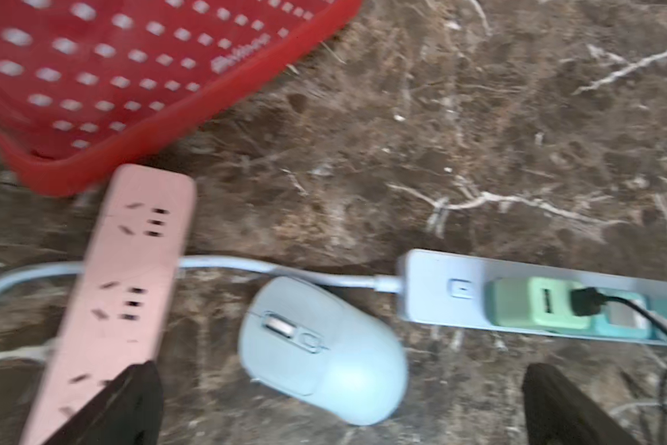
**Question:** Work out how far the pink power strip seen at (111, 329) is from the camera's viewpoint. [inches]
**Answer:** 7.8 in.

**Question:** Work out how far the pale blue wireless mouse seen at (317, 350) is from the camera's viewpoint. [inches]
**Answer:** 8.6 in.

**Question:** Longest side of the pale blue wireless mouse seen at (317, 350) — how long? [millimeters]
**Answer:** 104 mm.

